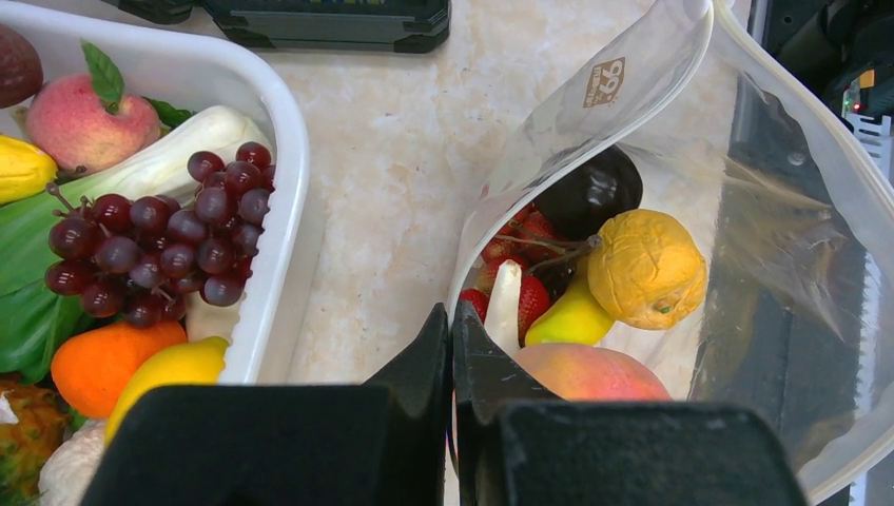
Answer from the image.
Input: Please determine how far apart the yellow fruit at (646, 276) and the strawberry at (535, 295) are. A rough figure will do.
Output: Around 3 inches
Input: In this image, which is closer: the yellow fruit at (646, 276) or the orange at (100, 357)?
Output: The yellow fruit
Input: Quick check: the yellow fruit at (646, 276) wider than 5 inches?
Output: Nope
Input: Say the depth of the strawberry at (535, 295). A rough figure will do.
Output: Around 10 inches
